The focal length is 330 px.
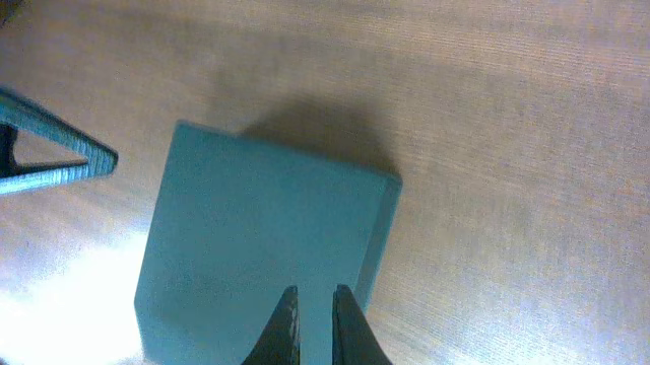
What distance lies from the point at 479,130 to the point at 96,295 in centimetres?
51.9

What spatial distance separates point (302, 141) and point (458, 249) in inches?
7.25

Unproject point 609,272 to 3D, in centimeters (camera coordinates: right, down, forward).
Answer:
(22.0, 7.0, 24.9)

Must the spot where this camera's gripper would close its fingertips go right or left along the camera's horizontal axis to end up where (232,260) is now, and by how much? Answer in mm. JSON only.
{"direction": "left", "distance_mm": 75}

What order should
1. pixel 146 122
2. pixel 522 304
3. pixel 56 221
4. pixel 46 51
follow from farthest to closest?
pixel 46 51 > pixel 56 221 > pixel 146 122 > pixel 522 304

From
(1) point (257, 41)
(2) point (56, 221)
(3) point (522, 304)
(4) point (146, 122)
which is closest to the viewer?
(3) point (522, 304)

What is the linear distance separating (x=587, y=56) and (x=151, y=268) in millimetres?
416

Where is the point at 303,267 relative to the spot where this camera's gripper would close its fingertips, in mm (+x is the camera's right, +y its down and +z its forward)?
(-14, 31, 156)

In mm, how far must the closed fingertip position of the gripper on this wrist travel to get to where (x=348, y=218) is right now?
146

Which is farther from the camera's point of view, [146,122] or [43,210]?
[43,210]

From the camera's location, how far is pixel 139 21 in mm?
449

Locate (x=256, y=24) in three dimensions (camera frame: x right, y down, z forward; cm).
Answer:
(-7.6, -18.1, 37.8)

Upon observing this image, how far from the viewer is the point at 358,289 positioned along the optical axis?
0.25 metres

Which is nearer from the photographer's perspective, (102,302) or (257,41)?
(257,41)

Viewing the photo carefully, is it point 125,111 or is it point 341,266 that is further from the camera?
point 125,111

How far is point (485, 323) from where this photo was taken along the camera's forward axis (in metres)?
0.28

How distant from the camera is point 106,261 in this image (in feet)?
1.47

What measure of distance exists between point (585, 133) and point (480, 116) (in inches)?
3.07

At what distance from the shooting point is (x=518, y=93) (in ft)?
0.91

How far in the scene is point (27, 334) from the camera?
50.0cm

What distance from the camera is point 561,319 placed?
259mm

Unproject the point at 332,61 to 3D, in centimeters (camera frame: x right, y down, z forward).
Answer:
(1.1, -12.4, 34.1)

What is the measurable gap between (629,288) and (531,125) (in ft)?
0.46

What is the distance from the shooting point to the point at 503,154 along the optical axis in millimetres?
279

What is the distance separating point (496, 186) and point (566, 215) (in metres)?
0.06

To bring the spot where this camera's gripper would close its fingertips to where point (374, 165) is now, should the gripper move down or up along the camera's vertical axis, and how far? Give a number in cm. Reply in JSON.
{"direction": "up", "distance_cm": 5.0}

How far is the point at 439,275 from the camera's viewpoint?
29.3 centimetres
